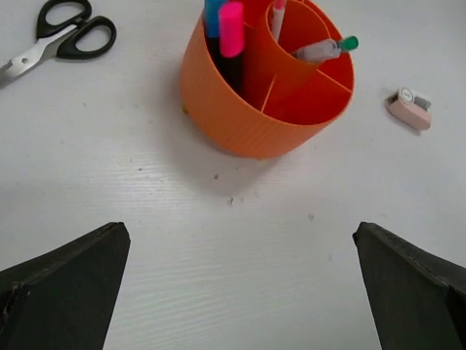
The organizer at pixel 291,99 — left of the gripper or not?
A: Yes
B: No
B
Is the scissors at pixel 62,36 leftwards compared to the claw?
A: Yes
B: No
A
hand lined up w/ the pink-capped highlighter at pixel 231,12 to within 3 cm?
A: Yes
B: No
A
